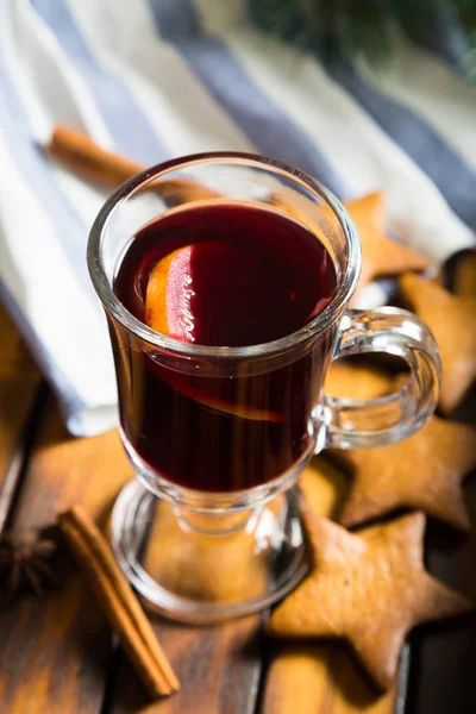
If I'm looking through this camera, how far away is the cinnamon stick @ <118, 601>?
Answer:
47.0 centimetres.
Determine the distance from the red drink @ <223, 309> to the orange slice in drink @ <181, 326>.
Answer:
1.7 centimetres.
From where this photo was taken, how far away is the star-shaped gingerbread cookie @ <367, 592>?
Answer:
47.2 centimetres.
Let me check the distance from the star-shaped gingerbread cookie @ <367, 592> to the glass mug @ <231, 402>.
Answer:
10.2 centimetres.
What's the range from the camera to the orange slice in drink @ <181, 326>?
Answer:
40.7 centimetres.
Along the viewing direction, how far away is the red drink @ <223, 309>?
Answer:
41.8 centimetres.
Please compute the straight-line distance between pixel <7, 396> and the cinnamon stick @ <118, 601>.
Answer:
9.9 centimetres.
